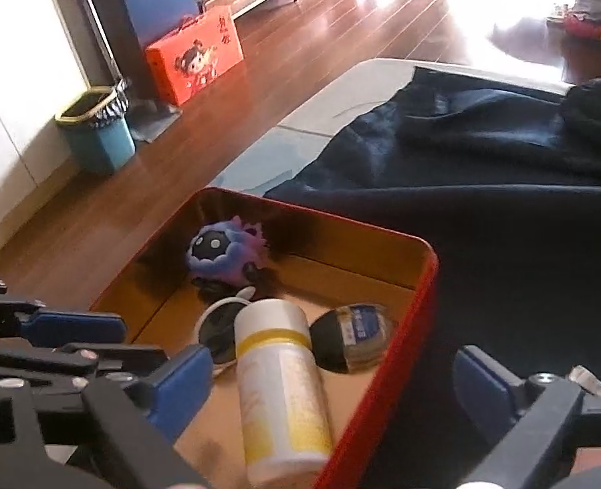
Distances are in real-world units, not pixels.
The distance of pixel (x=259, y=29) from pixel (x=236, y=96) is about 0.8 metres.
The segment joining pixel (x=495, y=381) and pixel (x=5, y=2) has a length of 2.0 metres.
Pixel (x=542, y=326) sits 0.3 metres from the camera.
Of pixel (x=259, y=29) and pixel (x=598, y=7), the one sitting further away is pixel (x=259, y=29).
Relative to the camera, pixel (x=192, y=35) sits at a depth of 2.1 metres.
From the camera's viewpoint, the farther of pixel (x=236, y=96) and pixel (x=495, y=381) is pixel (x=236, y=96).
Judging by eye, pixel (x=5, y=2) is 1.5 metres from the camera.
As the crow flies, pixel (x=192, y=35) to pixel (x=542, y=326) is 2.2 metres.
